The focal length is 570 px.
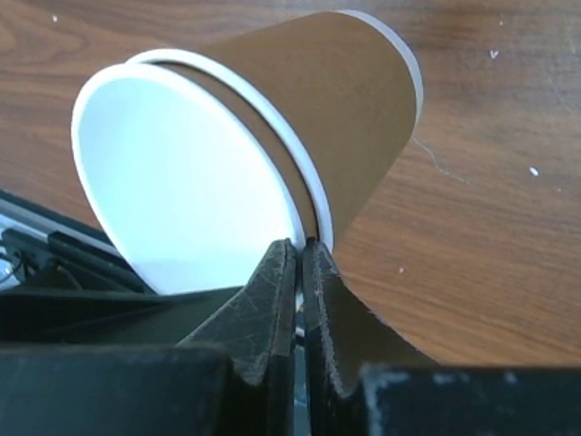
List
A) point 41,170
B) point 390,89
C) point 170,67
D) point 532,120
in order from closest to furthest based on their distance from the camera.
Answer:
point 170,67
point 390,89
point 532,120
point 41,170

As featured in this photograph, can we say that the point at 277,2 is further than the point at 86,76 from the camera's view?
No

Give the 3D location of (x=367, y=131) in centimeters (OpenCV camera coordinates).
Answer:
(2.3, -2.6, 16.7)

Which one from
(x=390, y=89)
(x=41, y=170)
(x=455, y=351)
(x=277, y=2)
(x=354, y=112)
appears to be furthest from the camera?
(x=41, y=170)

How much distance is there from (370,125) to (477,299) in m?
0.216

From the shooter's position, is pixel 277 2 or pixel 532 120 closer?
pixel 532 120

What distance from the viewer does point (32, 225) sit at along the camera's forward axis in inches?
23.14

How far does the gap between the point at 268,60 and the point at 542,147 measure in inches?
7.32

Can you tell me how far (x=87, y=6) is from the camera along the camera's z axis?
1.300 ft

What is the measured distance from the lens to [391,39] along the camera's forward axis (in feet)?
0.648

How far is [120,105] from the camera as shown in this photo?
0.163 meters

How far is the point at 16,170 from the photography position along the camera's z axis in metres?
0.560

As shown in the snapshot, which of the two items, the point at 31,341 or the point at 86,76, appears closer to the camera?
the point at 31,341

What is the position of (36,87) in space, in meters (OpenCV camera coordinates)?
(-0.213, -0.110, 0.475)

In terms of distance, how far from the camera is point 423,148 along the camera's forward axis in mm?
315

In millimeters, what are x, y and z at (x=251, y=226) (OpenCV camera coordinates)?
(-12, 2, 178)

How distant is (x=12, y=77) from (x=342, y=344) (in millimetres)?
495

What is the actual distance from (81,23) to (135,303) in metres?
0.300

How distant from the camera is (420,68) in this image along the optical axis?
0.292m

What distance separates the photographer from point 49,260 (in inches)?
22.96

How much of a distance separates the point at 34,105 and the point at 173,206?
36.9 centimetres

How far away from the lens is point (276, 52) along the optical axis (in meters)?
0.155
